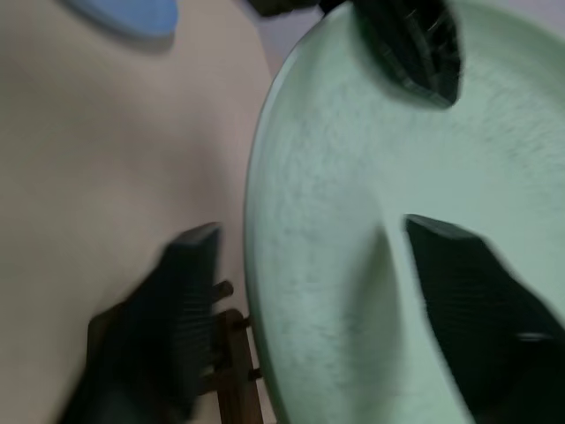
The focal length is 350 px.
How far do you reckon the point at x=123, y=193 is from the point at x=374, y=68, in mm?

Best guess: 189 mm.

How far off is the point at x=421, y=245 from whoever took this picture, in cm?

Estimated at 9.1 cm.

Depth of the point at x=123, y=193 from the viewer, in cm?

About 24.5 cm.

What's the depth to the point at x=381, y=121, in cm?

That's 12.6 cm.

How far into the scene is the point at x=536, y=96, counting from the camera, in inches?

Maybe 5.5 in.

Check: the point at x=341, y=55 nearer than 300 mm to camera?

Yes.

